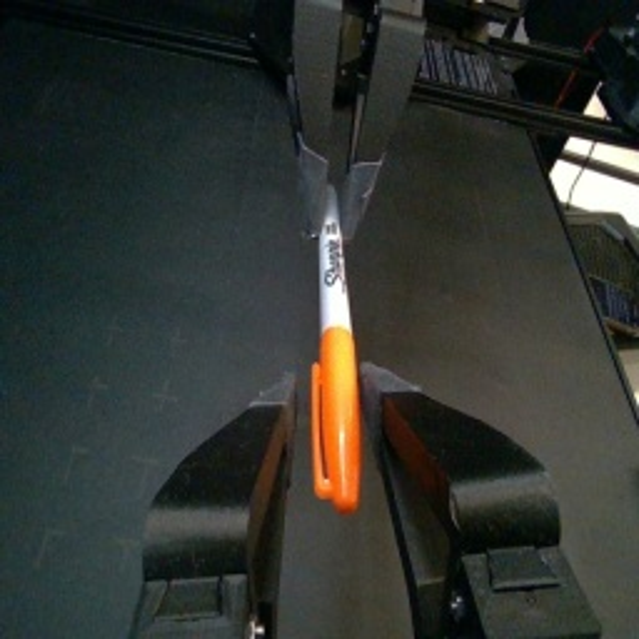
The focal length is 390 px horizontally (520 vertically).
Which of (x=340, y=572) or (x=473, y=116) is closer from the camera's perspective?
(x=340, y=572)

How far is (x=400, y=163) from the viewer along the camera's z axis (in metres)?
0.469

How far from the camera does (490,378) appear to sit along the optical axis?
0.349 metres

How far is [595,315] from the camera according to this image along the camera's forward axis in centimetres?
40.5

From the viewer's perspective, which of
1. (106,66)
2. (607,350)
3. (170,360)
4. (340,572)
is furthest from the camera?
(106,66)

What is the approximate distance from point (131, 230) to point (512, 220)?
1.353 ft

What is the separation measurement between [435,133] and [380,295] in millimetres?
235

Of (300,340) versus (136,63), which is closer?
(300,340)

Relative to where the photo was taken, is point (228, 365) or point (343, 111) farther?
point (343, 111)

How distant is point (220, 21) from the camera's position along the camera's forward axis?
1.841 feet

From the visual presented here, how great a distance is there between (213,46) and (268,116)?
0.124 metres

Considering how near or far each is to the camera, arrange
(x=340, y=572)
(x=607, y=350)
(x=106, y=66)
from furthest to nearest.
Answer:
(x=106, y=66), (x=607, y=350), (x=340, y=572)

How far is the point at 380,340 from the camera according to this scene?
35.0 cm

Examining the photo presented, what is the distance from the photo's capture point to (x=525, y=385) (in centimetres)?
35.1

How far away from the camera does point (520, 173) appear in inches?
19.66

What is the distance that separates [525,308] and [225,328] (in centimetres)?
29.6

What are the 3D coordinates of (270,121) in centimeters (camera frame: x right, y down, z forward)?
(-5.7, -18.2, 46.6)

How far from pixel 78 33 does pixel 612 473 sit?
68.3cm

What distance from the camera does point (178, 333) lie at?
0.321 meters

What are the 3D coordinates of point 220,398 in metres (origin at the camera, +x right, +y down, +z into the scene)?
(-0.076, 0.043, 0.301)

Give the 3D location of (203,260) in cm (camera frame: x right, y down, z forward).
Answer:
(-10.6, -4.3, 35.8)

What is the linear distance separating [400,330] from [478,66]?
19.14 inches

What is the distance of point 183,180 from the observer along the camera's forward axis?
1.311 ft
